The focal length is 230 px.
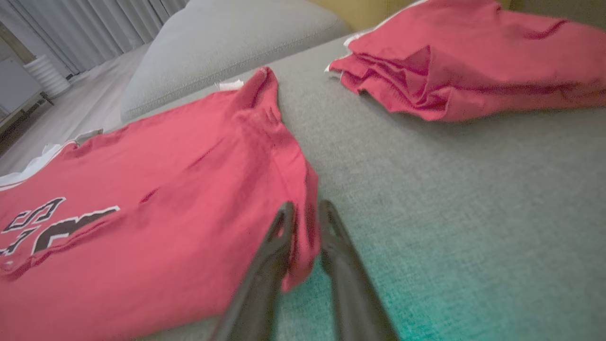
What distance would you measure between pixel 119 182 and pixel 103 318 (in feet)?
0.37

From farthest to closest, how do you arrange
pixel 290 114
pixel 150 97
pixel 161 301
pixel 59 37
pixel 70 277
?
1. pixel 59 37
2. pixel 150 97
3. pixel 290 114
4. pixel 70 277
5. pixel 161 301

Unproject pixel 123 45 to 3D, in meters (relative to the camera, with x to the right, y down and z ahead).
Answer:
(-2.258, -1.796, 2.818)

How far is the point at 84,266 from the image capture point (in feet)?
0.43

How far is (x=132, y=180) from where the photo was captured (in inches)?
7.07

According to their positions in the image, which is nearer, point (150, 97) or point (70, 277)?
point (70, 277)

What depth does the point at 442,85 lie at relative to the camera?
0.13 metres

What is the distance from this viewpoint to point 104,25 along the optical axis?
2632mm

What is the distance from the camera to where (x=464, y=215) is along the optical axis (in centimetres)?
11.4

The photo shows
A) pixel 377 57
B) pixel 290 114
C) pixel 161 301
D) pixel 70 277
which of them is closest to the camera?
pixel 161 301

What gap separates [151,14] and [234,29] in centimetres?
322.6

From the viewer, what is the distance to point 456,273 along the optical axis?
10.0 cm

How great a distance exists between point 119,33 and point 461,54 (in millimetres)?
3936

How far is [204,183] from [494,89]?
17.6cm

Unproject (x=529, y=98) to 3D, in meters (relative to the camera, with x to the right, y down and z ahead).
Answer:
(0.130, -0.052, 0.129)

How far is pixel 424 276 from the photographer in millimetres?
102

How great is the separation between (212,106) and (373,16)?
0.41m

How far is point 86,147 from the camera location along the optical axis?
24.4 centimetres

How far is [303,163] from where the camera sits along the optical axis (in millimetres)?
125

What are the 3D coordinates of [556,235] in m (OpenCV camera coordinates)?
(0.112, 0.021, 0.098)

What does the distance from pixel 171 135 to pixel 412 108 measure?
20.4 centimetres

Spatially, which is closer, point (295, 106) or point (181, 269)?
point (181, 269)
